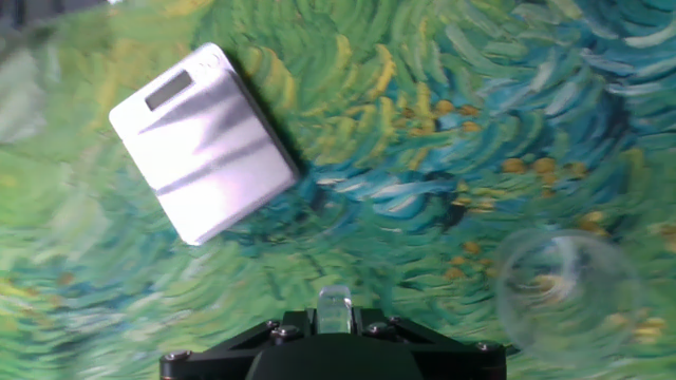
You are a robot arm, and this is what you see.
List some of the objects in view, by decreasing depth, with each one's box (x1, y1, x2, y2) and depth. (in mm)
- clear plastic cup: [495, 229, 640, 365], 371 mm
- silver digital scale: [109, 43, 298, 245], 353 mm

